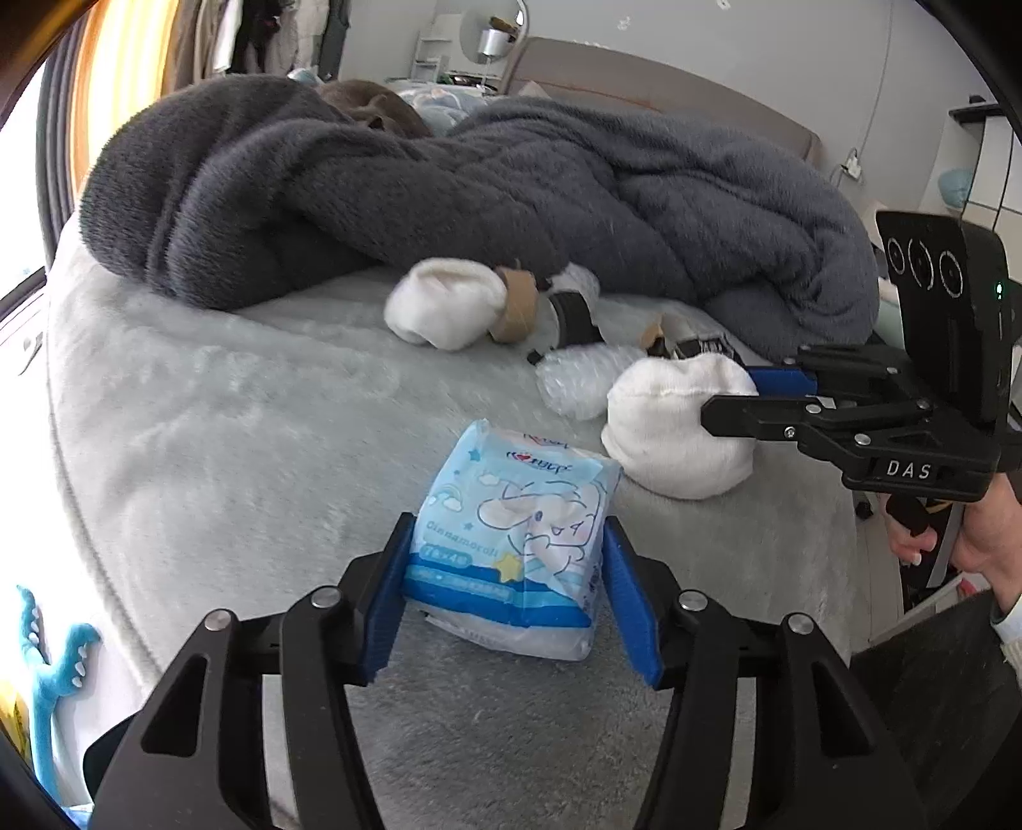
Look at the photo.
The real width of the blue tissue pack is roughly 5.3 centimetres.
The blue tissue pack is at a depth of 10.0 centimetres.
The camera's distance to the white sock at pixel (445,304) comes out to 19.7 centimetres.
